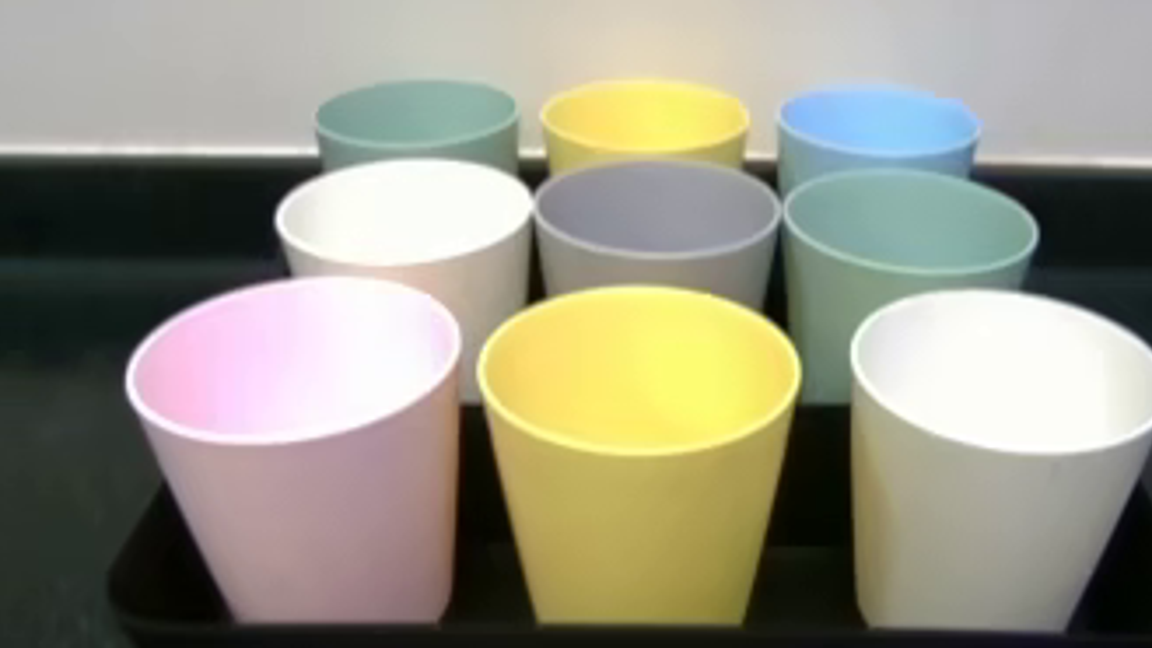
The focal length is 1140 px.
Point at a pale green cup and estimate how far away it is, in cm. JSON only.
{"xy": [894, 232], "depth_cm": 36.9}
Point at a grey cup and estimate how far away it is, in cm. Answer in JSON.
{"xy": [646, 222], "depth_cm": 37.7}
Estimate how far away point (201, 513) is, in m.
0.256
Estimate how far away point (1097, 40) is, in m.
0.456
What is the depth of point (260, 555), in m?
0.260
